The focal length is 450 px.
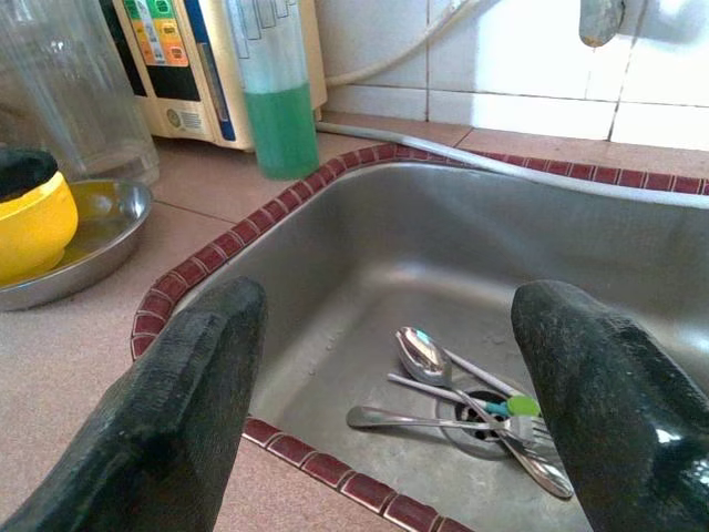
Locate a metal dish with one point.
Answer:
[78,249]

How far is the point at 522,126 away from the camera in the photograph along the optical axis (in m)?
0.465

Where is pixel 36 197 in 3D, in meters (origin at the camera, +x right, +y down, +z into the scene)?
(-0.210, -0.042, 0.295)

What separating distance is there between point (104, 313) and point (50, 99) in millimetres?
219

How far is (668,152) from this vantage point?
399mm

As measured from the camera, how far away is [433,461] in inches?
13.86

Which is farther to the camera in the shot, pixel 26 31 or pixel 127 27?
pixel 127 27

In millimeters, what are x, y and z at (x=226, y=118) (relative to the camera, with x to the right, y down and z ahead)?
(-121, -137, 425)

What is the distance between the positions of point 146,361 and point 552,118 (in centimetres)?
47.2

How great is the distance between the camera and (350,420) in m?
0.387

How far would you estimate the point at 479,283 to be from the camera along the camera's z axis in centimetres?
47.8

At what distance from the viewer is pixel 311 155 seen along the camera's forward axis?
422 millimetres

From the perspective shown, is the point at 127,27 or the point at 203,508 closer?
the point at 203,508

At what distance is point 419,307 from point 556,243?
152 millimetres

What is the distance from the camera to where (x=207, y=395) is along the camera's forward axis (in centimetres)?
6.6

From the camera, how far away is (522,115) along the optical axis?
45.9 centimetres

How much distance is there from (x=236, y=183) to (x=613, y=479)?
406 mm

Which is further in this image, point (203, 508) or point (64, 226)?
point (64, 226)
